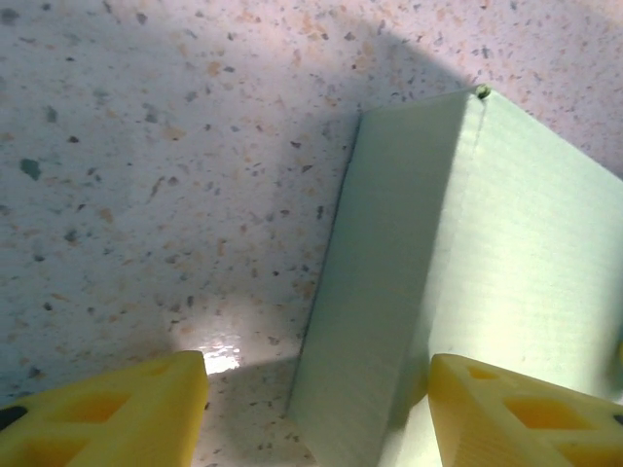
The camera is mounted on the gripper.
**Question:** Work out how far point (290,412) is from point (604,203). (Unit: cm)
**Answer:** 13.4

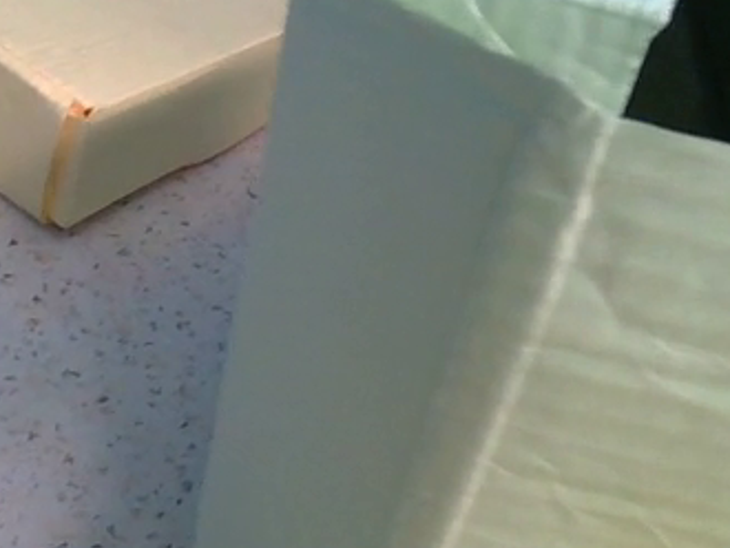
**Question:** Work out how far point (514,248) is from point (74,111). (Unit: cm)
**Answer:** 17.3

